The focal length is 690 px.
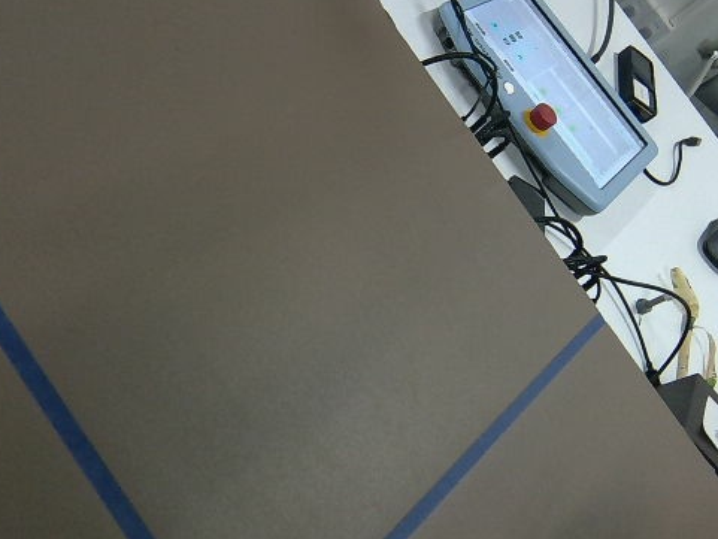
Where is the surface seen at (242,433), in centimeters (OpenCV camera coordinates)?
(-6.2, 8.7, 36.3)

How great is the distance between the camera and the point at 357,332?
433mm

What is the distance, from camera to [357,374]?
0.42 m

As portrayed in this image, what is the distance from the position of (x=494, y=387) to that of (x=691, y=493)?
203mm

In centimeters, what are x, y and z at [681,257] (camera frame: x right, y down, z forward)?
(41.5, -1.5, 90.2)

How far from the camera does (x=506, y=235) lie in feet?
1.82

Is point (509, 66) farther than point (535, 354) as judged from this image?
Yes

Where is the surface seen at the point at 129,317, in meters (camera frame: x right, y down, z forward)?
(-0.120, 0.025, 0.356)

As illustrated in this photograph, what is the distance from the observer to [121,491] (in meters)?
0.32

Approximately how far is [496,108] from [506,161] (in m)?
0.06

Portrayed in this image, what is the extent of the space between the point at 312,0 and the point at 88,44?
19.8cm

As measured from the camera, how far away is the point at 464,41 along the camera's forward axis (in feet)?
2.56

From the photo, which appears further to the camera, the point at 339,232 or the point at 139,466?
the point at 339,232

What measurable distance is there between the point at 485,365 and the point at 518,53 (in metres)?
0.49

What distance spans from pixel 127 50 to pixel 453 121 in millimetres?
269

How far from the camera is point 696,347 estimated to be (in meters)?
0.83

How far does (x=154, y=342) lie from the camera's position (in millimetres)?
358

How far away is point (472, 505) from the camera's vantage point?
1.397 ft

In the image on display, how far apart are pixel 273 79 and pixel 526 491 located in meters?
0.33

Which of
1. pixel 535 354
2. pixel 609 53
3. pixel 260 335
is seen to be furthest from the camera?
pixel 609 53

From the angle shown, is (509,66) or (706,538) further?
(509,66)

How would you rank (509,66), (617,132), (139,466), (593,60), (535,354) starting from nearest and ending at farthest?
(139,466) → (535,354) → (509,66) → (617,132) → (593,60)

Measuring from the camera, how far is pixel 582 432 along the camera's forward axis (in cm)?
50.7
